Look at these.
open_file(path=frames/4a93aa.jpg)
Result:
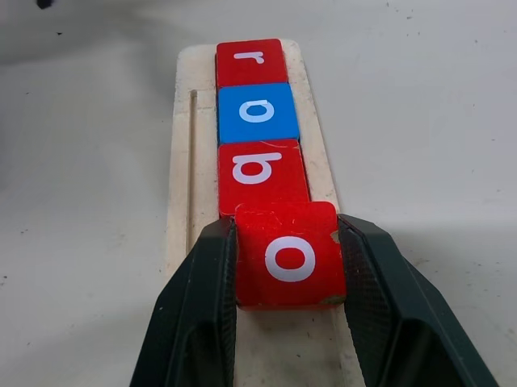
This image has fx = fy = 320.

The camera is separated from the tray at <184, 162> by 12.5 cm.
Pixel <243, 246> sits 9.0 cm from the camera.
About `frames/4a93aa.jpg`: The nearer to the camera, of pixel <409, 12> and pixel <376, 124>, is pixel <376, 124>.
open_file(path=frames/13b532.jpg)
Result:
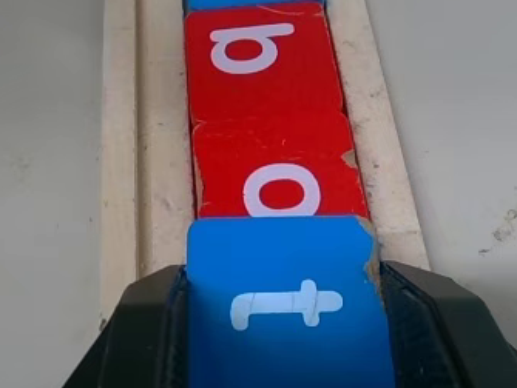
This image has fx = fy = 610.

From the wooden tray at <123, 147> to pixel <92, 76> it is 2.4 cm.
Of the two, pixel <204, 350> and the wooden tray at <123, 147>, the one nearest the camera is pixel <204, 350>.
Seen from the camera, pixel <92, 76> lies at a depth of 13.9 cm.
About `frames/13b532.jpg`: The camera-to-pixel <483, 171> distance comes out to 12.7 cm.
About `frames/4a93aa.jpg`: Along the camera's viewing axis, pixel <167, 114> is 14.4 cm out.
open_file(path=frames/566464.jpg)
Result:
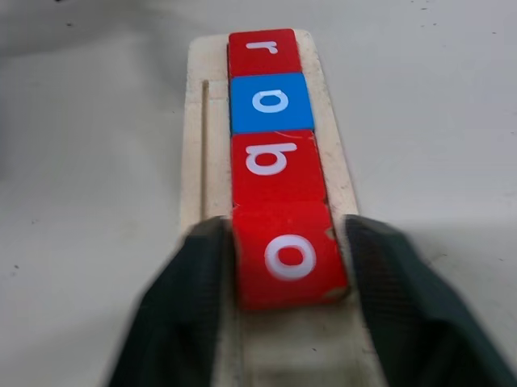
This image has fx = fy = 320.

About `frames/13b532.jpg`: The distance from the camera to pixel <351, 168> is 11.6 cm.
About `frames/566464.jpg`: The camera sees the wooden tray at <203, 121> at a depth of 13.1 cm.
